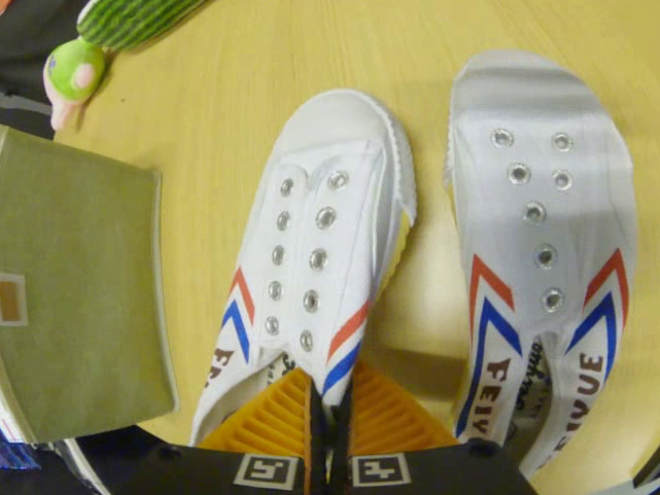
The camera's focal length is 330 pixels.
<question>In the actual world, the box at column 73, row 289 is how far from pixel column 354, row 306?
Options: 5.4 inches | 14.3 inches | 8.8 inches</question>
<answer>8.8 inches</answer>
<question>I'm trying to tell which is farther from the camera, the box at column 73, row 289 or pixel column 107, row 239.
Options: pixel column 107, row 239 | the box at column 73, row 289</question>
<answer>pixel column 107, row 239</answer>
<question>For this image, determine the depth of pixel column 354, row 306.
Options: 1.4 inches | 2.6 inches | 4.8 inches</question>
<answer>4.8 inches</answer>
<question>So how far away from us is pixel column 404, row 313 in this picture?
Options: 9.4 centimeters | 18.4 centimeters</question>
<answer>18.4 centimeters</answer>
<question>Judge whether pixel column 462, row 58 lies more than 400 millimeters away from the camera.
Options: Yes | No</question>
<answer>No</answer>
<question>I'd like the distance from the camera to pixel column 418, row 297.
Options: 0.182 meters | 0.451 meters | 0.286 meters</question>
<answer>0.182 meters</answer>
